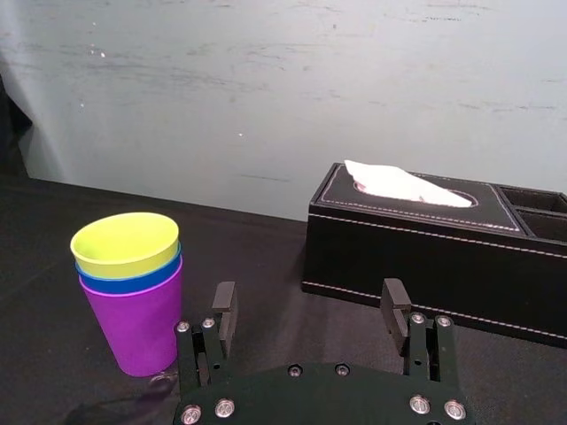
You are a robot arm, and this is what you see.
Along the camera's viewing axis, the blue cup located at 129,282 is 20 centimetres out.
Checking the purple cup located at 136,322 against the surface at 342,104, the farther from the camera turns out to be the surface at 342,104.
The distance between the lens and the white tissue located at 398,184 is 32 centimetres.
The scene depth at the yellow-green cup located at 124,243 is 25 centimetres.
The vector from the black tissue box located at 416,240 to the white tissue located at 398,184 has a length of 6 centimetres.
The distance from the camera to the surface at 285,104 comes out to 68 centimetres.
In camera coordinates, the surface at 456,315 has a depth of 30 centimetres.
Between the black tissue box located at 416,240 and the surface at 57,64, the object deeper in the scene is the surface at 57,64.
